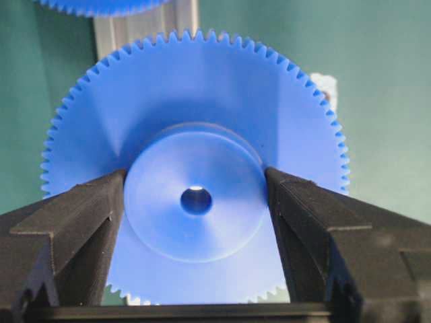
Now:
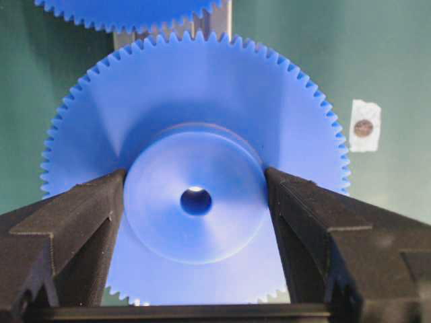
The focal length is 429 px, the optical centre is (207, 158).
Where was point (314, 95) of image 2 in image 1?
moved
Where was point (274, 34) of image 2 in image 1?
[238, 24]
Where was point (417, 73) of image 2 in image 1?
[366, 56]
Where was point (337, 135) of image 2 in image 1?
moved
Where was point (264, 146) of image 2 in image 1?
moved
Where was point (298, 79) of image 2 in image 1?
moved
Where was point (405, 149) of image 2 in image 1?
[359, 125]
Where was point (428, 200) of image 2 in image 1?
[382, 171]
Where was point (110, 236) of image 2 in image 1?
on the gripper
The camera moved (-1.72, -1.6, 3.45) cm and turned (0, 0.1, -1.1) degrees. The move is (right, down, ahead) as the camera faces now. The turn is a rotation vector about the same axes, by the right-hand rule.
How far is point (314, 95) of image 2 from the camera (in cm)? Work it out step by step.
Same point in image 1: it moved, so can't triangulate
Depth ≈ 15.9 cm
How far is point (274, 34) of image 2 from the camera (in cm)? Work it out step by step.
Same point in image 1: (238, 24)
Lens distortion: small
Corrected for the turn = (238, 24) rotated by (0, -0.1, 1.1) degrees = (240, 25)
Shift in x = 240 − 274 = -34 px
Pixels from centre = 240 − 207 = 33 px
Depth = (focal length × move right − pixels from centre × move ahead) / shift = (429 × (-1.72) − 33 × 3.45) / (-34) = (-737.88 − 113.85) / (-34) = -851.73 / (-34) = 25.1 cm
